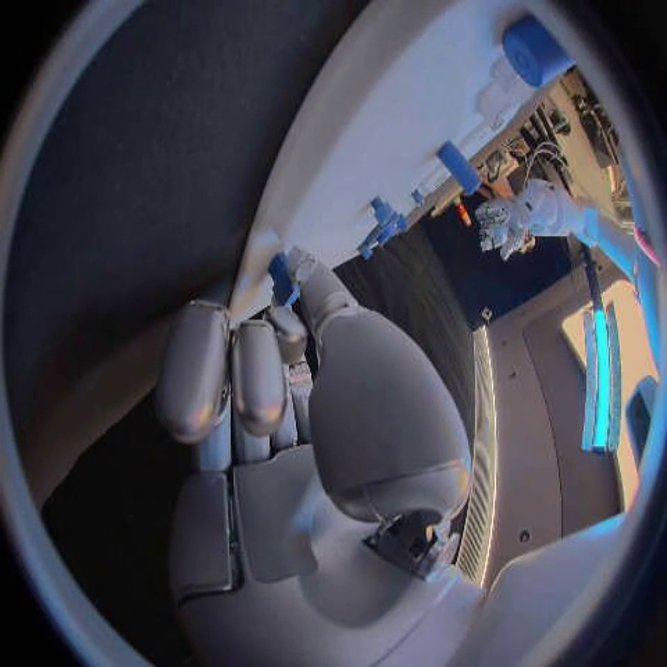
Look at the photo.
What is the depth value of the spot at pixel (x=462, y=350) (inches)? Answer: About 65.2 in
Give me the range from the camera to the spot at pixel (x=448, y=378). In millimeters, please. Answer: About 1235 mm
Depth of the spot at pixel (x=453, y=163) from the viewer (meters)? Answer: About 0.101 m
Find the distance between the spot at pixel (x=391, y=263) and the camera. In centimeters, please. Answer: About 118.9 cm
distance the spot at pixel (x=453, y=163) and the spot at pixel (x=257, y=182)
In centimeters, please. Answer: About 14.1 cm
